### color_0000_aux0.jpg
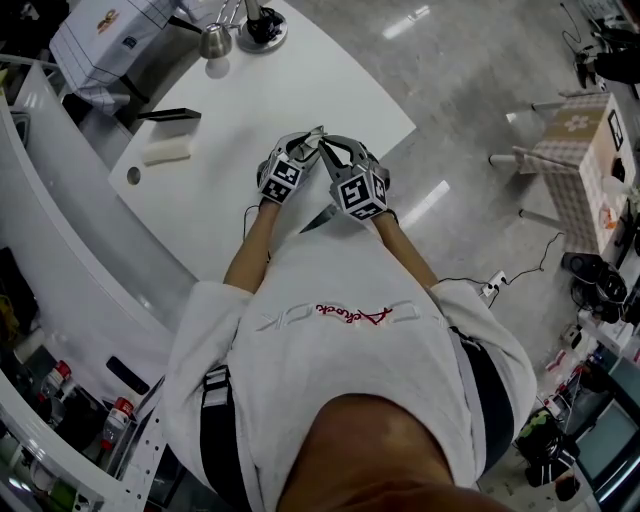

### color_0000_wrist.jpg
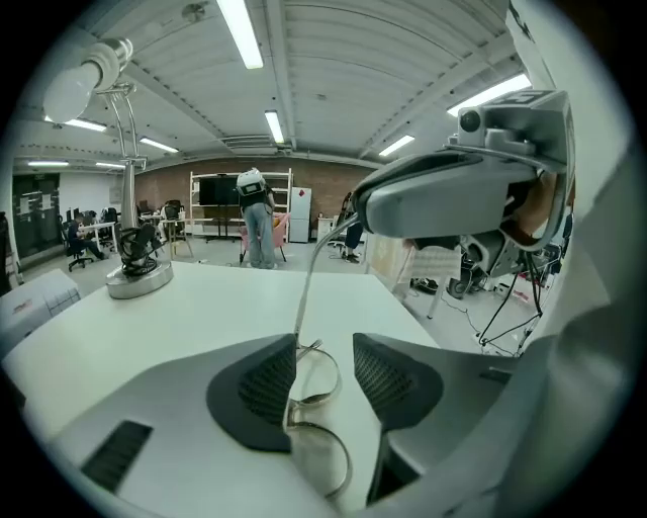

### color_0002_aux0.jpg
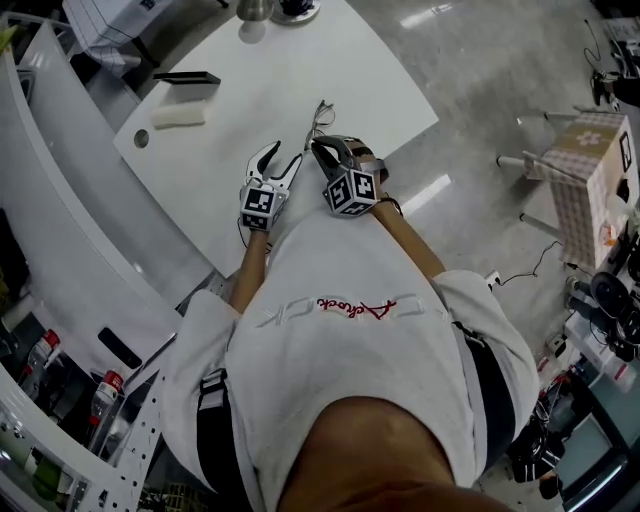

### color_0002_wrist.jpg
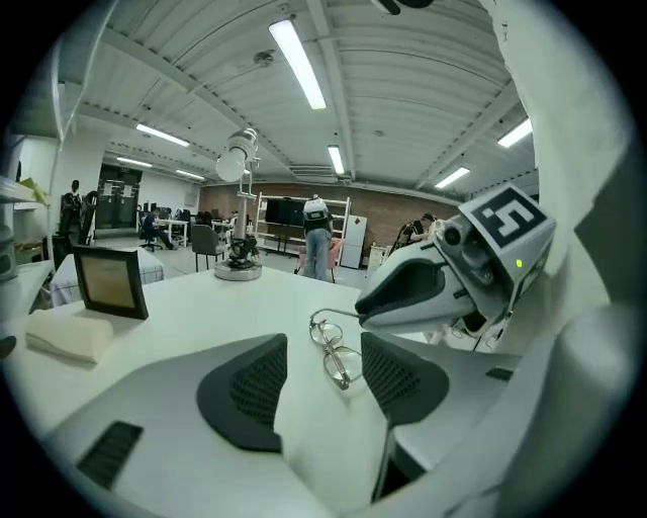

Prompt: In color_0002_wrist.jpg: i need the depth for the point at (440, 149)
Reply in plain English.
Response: That's 213 cm.

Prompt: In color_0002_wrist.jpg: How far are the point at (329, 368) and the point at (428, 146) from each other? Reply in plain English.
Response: Estimated: 365 cm.

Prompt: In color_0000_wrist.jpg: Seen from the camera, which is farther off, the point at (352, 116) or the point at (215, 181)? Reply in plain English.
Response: That would be the point at (215, 181).

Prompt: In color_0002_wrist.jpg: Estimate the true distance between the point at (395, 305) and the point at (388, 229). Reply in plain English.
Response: About 483 cm apart.

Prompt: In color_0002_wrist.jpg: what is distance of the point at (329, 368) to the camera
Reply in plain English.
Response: Depth: 18 cm.

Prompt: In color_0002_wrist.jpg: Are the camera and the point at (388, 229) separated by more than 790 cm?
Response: No.

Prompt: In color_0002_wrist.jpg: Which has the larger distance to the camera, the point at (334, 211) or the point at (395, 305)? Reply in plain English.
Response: The point at (334, 211) sits farther back.

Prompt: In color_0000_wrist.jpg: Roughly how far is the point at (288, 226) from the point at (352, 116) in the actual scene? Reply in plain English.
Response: It comes to 305 cm.

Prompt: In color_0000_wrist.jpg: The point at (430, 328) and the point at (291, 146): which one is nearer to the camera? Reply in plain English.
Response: The point at (430, 328) is closer to the camera.

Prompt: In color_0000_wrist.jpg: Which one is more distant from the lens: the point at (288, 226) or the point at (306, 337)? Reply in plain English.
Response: The point at (288, 226) is the farther one.

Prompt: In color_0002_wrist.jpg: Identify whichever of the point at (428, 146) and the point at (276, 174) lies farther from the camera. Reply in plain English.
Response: My answer is the point at (276, 174).

